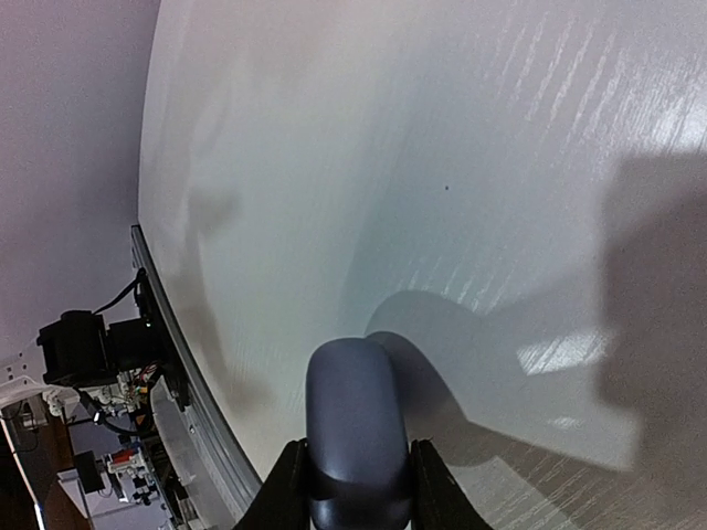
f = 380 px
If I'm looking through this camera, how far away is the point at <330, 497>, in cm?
7.4 cm.
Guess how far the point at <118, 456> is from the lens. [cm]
249.1 cm.
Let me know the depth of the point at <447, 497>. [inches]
2.5 in.
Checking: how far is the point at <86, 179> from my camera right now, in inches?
17.7 in.
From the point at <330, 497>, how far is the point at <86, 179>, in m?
0.569 m.
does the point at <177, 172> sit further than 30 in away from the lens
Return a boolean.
False
